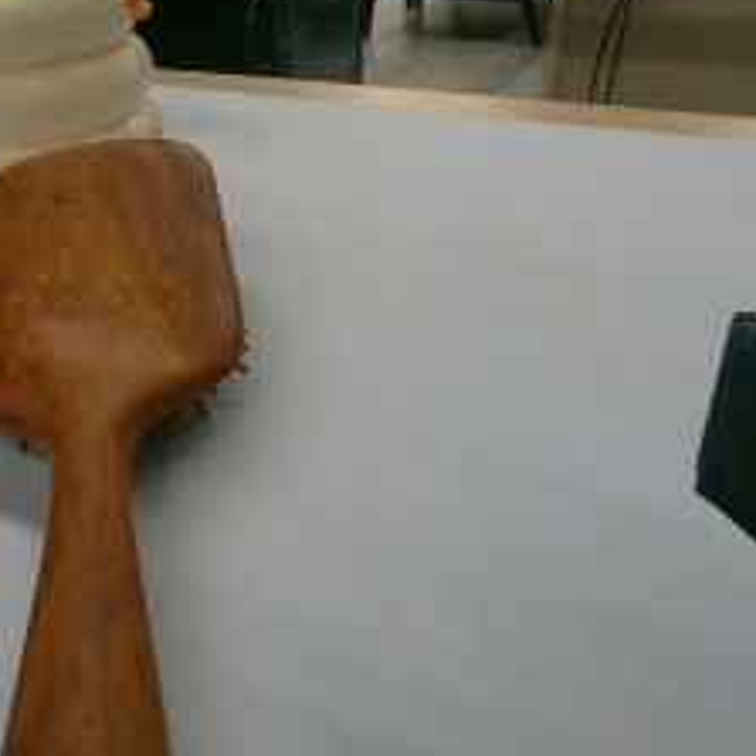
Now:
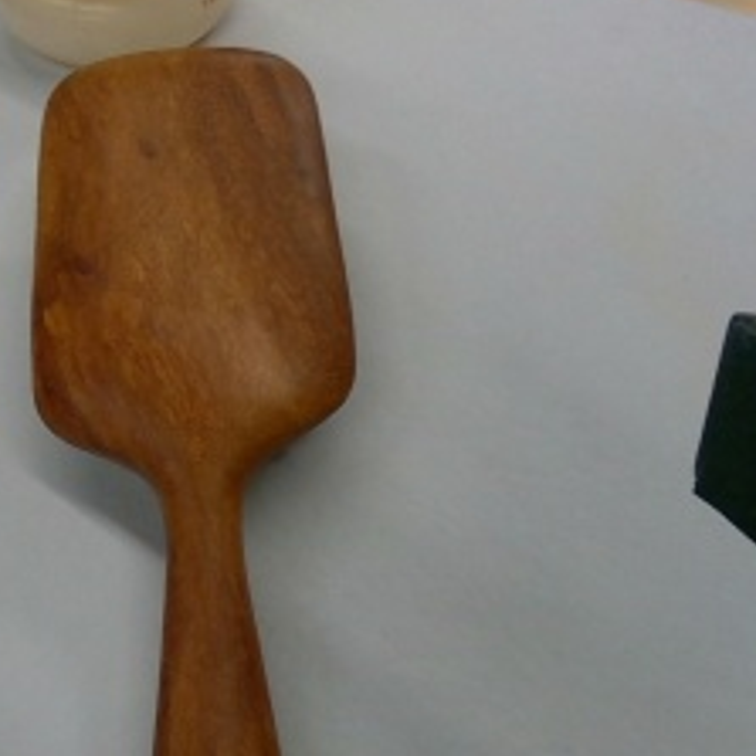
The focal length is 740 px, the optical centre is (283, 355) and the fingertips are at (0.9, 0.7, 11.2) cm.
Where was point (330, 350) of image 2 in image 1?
[215, 322]
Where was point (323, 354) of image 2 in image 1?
[208, 324]
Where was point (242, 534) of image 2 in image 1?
[130, 482]
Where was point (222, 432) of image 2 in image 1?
[107, 384]
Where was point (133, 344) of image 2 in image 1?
[32, 326]
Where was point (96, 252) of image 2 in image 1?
[7, 269]
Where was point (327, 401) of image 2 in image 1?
[212, 362]
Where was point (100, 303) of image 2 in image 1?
[5, 303]
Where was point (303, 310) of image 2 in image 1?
[189, 293]
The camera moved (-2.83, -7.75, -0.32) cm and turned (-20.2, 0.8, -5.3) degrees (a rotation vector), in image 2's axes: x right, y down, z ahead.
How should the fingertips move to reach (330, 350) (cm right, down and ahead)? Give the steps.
Match in image 1: (215, 322)
Lens distortion: small
Corrected for the turn = (215, 322) rotated by (20.2, -0.8, 5.3) degrees = (215, 37)
Disparity in y = 37 - 350 = -313 px
Pixels from centre = 37 - 355 = -318 px
Depth = (focal length * move down - pixels from centre * move ahead) / disparity = (740 * (-7.75) - (-318) * (-0.32)) / (-313) = (-5735 - 101.76) / (-313) = -5836.76 / (-313) = 18.6 cm
Right of the camera = (x - centre x) * depth / focal length = (330 - 283) * 18.6 / 740 = 1.2 cm
Down from the camera = (y - centre y) * depth / focal length = (350 - 355) * 18.6 / 740 = -0.1 cm
From the fingertips = (right, down, depth) - fingertips = (1.2, -0.1, 18.6) - (0.9, 0.7, 11.2) = (0.3, -0.8, 7.4) cm
Would the fingertips close on that exact spot? no
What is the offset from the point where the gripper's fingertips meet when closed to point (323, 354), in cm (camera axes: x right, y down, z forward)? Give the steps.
Match in image 1: (208, 324)
Lens distortion: small
Corrected for the turn = (208, 324) rotated by (20.2, -0.8, 5.3) degrees = (207, 39)
Disparity in y = 39 - 354 = -315 px
Pixels from centre = 39 - 355 = -316 px
Depth = (focal length * move down - pixels from centre * move ahead) / disparity = (740 * (-7.75) - (-316) * (-0.32)) / (-315) = (-5735 - 101.12) / (-315) = -5836.12 / (-315) = 18.5 cm
Right of the camera = (x - centre x) * depth / focal length = (323 - 283) * 18.5 / 740 = 1.0 cm
Down from the camera = (y - centre y) * depth / focal length = (354 - 355) * 18.5 / 740 = 0.0 cm
From the fingertips = (right, down, depth) - fingertips = (1.0, 0.0, 18.5) - (0.9, 0.7, 11.2) = (0.1, -0.7, 7.3) cm
Would the fingertips close on that exact spot? no
